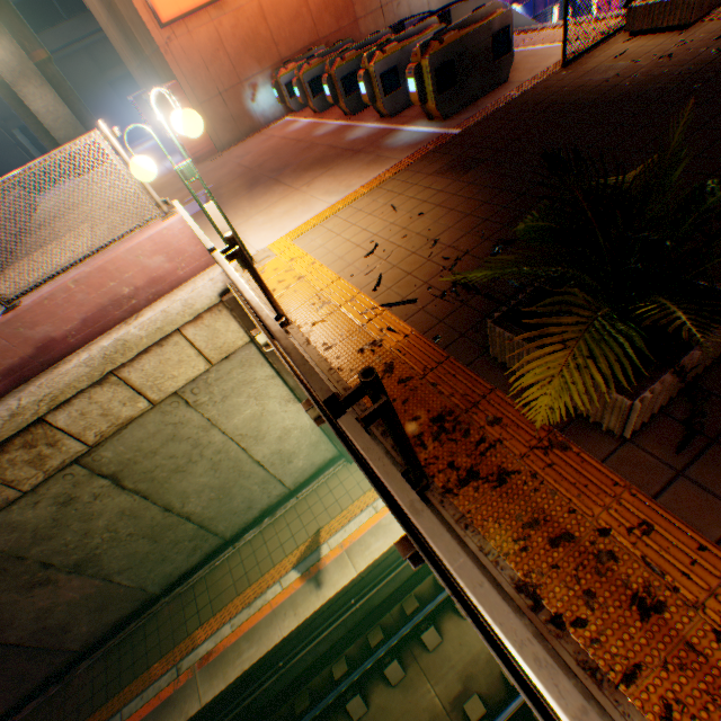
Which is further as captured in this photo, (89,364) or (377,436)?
(89,364)

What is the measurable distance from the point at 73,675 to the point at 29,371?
8.38 meters

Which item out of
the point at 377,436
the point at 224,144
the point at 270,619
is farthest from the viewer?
the point at 224,144

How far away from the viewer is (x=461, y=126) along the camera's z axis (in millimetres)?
6422

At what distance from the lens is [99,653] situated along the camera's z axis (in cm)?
879

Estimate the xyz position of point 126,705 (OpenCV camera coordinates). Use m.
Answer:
(-5.10, 7.54, 7.87)

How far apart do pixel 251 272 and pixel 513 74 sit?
744 centimetres

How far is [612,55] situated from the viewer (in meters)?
6.27

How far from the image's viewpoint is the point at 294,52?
1157cm

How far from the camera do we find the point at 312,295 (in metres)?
4.44

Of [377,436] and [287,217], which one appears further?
[287,217]

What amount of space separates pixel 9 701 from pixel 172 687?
403 cm

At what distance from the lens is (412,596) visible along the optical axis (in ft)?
27.7

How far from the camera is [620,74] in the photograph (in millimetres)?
5656

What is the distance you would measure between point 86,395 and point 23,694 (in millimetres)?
8380

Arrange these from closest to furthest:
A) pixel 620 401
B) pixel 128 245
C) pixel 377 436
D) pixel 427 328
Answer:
pixel 620 401 < pixel 377 436 < pixel 427 328 < pixel 128 245

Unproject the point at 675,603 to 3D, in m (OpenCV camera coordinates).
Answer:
(1.47, 1.14, 1.69)

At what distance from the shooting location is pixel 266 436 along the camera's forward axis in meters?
8.24

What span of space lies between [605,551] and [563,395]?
0.90 metres

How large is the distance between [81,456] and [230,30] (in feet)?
39.8

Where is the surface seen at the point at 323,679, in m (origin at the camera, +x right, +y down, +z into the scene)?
(-0.81, 7.11, 8.02)

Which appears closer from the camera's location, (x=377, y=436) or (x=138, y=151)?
(x=377, y=436)

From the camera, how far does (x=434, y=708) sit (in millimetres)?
7152
